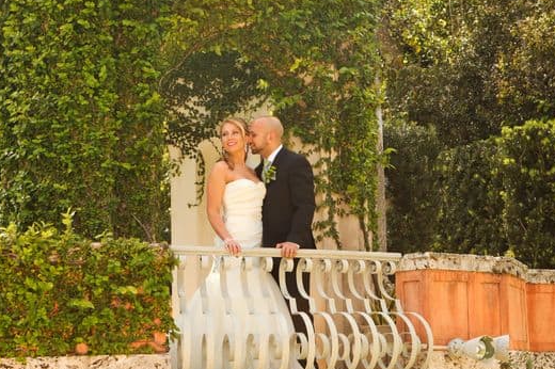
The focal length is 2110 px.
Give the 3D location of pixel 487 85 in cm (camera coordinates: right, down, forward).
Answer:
(346, -163, 3484)

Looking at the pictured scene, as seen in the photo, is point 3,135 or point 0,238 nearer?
point 0,238

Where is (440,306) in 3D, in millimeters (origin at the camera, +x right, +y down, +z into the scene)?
(991, 744, 12832)

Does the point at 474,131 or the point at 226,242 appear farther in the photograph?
the point at 474,131

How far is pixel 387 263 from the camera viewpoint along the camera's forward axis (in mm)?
13427

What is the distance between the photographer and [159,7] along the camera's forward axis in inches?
690

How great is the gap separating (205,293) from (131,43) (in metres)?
5.55

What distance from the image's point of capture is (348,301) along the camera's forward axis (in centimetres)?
1221

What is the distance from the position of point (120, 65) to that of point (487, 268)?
16.3 ft

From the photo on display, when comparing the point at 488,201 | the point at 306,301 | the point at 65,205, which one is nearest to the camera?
the point at 306,301

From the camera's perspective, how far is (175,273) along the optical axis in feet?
38.0

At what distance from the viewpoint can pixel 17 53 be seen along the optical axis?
16830mm

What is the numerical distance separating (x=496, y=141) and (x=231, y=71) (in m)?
5.24

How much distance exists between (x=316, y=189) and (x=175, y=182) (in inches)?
262

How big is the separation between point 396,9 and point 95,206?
24.2 m

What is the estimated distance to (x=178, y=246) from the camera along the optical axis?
11.7 meters

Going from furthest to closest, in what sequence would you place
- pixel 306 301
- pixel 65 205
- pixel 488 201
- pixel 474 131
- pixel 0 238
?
pixel 474 131 → pixel 488 201 → pixel 65 205 → pixel 306 301 → pixel 0 238

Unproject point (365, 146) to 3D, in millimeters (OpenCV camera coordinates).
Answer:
(812, -349, 19464)

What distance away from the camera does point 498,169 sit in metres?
26.6

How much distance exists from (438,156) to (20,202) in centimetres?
1439

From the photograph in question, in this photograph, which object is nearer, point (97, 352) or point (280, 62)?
point (97, 352)

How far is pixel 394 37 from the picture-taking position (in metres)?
40.0

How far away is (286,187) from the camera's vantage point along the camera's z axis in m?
13.5
